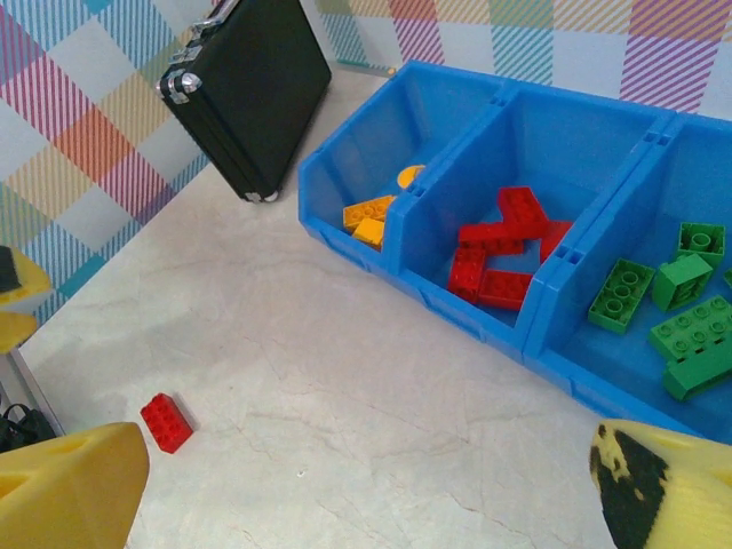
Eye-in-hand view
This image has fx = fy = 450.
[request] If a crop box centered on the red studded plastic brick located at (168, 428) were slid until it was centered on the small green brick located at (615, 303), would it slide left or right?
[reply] right
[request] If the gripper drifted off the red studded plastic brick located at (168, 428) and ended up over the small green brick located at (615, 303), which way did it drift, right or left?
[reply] right
